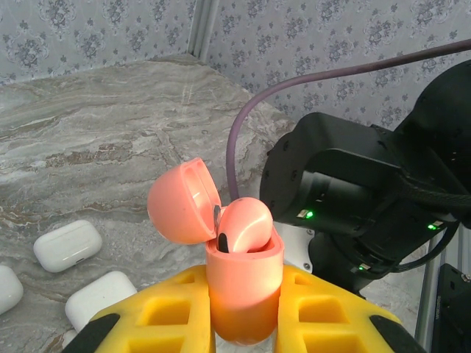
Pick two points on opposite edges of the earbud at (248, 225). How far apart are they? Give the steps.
Physical size ≈ 1.5 cm
Opposite edges: (218, 225), (272, 225)
Size in the image = 272 − 218 = 54 px
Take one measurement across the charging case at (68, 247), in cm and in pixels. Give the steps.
Physical size ≈ 4.1 cm
Opposite edges: (59, 228), (76, 263)
Size in the image = √((76 − 59)² + (263 − 228)²) = 39 px
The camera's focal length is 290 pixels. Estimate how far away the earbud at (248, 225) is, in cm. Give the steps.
Depth = focal length × physical size / size in the image = 290 × 1.5 / 54 = 8.1 cm
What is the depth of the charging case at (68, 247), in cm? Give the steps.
Depth = focal length × physical size / size in the image = 290 × 4.1 / 39 = 30.5 cm
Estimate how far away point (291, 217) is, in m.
0.167
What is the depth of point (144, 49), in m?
0.691
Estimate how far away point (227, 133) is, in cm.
56.2
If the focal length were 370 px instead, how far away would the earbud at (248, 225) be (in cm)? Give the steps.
Depth = focal length × physical size / size in the image = 370 × 1.5 / 54 = 10.3 cm
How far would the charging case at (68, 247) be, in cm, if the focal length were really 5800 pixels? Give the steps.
Depth = focal length × physical size / size in the image = 5800 × 4.1 / 39 = 609.7 cm
